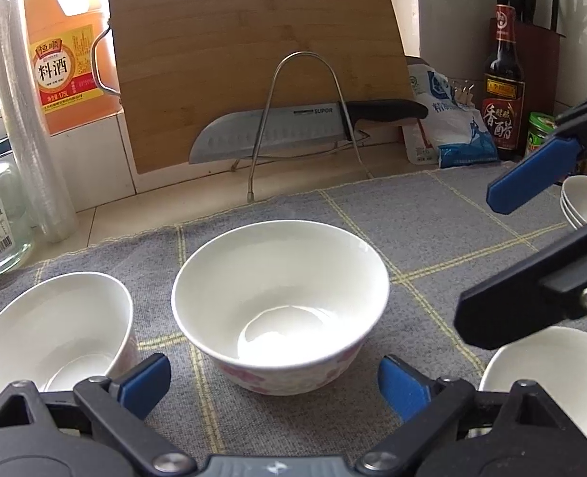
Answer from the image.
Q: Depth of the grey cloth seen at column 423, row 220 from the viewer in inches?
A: 12.9
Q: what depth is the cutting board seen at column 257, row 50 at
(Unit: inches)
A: 13.7
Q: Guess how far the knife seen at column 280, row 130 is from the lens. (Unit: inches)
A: 14.5
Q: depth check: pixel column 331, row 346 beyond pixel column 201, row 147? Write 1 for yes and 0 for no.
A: 0
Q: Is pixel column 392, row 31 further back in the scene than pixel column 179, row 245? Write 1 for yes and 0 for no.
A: 1
